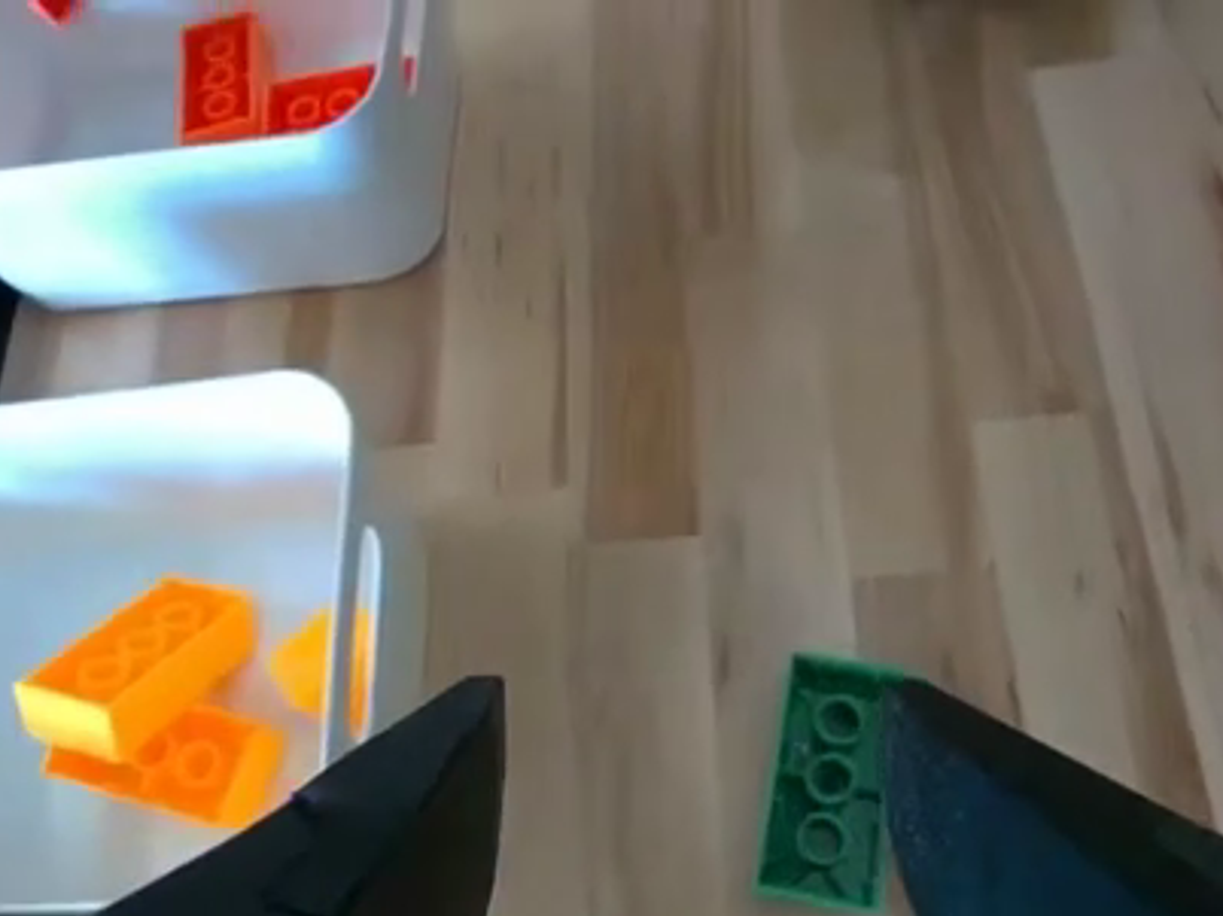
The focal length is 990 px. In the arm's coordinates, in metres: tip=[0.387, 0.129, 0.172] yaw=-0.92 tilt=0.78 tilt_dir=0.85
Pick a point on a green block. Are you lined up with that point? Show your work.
Green block: at (825, 795)
Where the gripper would land if lowered straight down: (782, 878)
Offset right in the picture: about 0.014 m
Offset up in the picture: about 0.021 m
Picture right, in the arm's axes = (cos(yaw), sin(yaw)) = (cos(-0.92), sin(-0.92)) = (0.606, -0.796)
Picture up, in the arm's axes = (-sin(yaw), cos(yaw)) = (0.796, 0.606)
Move = offset right * picture right + offset up * picture up = 0.014 * (0.606, -0.796) + 0.021 * (0.796, 0.606) = (0.025, 0.002) m
New position = tip + move = (0.387, 0.129) + (0.025, 0.002) = (0.412, 0.131) m
Distance to move = sqrt(0.025^2 + 0.002^2) = 0.025 m
Lined up (within 0.02 m)? 0.025 >= 0.02, so no
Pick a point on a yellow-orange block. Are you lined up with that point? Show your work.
Yellow-orange block: at (168, 649)
Where the gripper would land if lowered straight down: (782, 878)
Offset right in the picture: about -0.172 m
Offset up in the picture: about 0.065 m
Picture right, in the arm's axes = (cos(yaw), sin(yaw)) = (cos(-0.92), sin(-0.92)) = (0.606, -0.796)
Picture up, in the arm's axes = (-sin(yaw), cos(yaw)) = (0.796, 0.606)
Move = offset right * picture right + offset up * picture up = -0.172 * (0.606, -0.796) + 0.065 * (0.796, 0.606) = (-0.052, 0.176) m
New position = tip + move = (0.387, 0.129) + (-0.052, 0.176) = (0.335, 0.305) m
Distance to move = sqrt((-0.052)^2 + 0.176^2) = 0.184 m
Lined up (within 0.02 m)? 0.184 >= 0.02, so no
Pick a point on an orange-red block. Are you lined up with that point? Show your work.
Orange-red block: at (223, 47)
Where the gripper would land if lowered straight down: (782, 878)
Offset right in the picture: about -0.201 m
Offset up in the picture: about 0.328 m
Picture right, in the arm's axes = (cos(yaw), sin(yaw)) = (cos(-0.92), sin(-0.92)) = (0.606, -0.796)
Picture up, in the arm's axes = (-sin(yaw), cos(yaw)) = (0.796, 0.606)
Move = offset right * picture right + offset up * picture up = -0.201 * (0.606, -0.796) + 0.328 * (0.796, 0.606) = (0.139, 0.359) m
New position = tip + move = (0.387, 0.129) + (0.139, 0.359) = (0.526, 0.488) m
Distance to move = sqrt(0.139^2 + 0.359^2) = 0.385 m
Lined up (within 0.02 m)? 0.385 >= 0.02, so no
